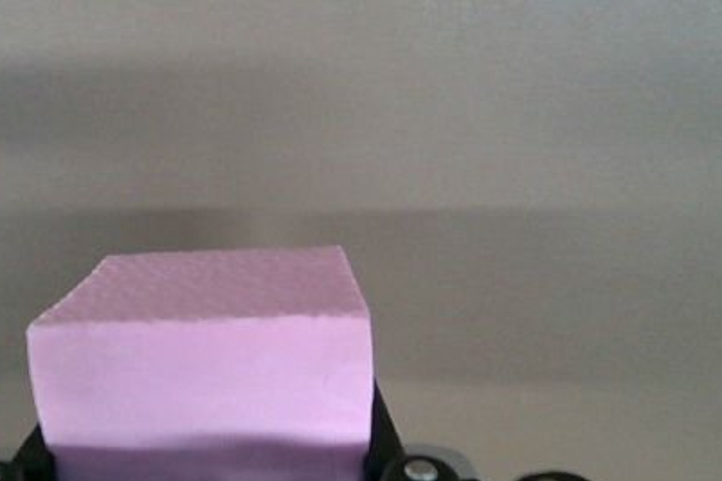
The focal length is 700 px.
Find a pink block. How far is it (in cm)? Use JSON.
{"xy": [202, 379], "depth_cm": 11.8}
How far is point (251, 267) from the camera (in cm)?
15.7
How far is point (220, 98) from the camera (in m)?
0.247
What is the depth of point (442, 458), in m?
0.270
